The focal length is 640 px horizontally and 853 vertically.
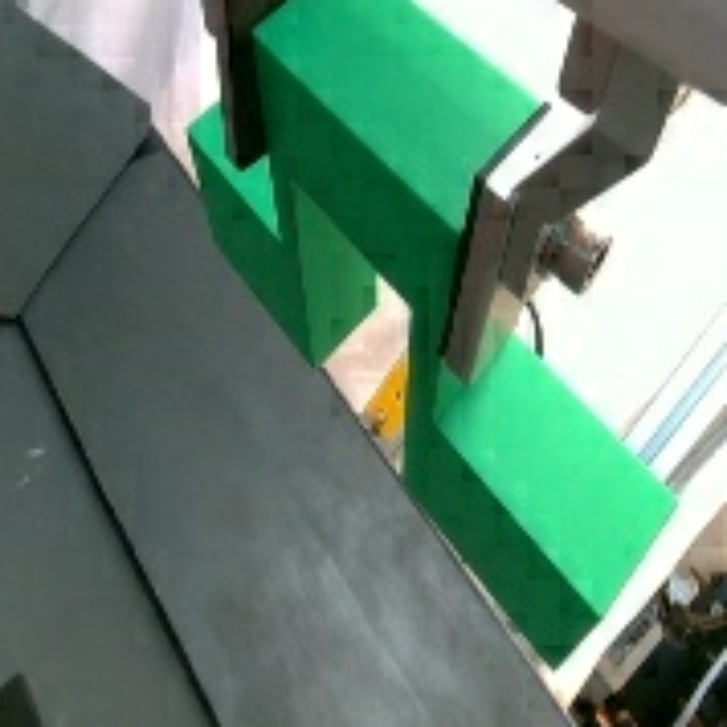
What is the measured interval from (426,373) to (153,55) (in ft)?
2.472

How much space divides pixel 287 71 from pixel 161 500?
39.9 centimetres

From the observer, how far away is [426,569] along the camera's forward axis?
0.500 metres

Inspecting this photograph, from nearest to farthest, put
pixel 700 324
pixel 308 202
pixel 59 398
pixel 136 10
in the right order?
pixel 308 202, pixel 59 398, pixel 700 324, pixel 136 10

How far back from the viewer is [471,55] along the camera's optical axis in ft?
0.441

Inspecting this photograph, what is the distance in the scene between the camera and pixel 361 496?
1.702ft

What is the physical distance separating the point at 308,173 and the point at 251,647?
358 millimetres

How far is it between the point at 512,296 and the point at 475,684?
1.295 ft

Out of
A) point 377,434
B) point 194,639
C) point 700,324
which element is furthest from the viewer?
point 700,324

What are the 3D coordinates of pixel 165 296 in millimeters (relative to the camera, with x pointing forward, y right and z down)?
(577, -182, -47)

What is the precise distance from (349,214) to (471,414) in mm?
51

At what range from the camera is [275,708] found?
1.426 feet

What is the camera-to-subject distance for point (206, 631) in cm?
45.0

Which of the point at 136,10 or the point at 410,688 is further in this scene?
the point at 136,10

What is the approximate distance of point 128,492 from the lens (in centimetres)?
48.7

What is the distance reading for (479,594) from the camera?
1.643 feet

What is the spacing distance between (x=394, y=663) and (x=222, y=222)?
325 mm

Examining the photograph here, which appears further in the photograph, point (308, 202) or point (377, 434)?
point (377, 434)

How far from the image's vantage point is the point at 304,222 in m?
0.174

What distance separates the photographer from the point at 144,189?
0.633m

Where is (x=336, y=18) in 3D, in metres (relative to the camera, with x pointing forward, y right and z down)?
(0.142, -0.006, -0.058)

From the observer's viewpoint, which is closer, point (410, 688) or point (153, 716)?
point (153, 716)

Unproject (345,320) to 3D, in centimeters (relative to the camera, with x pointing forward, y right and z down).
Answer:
(21.3, -0.6, -1.1)
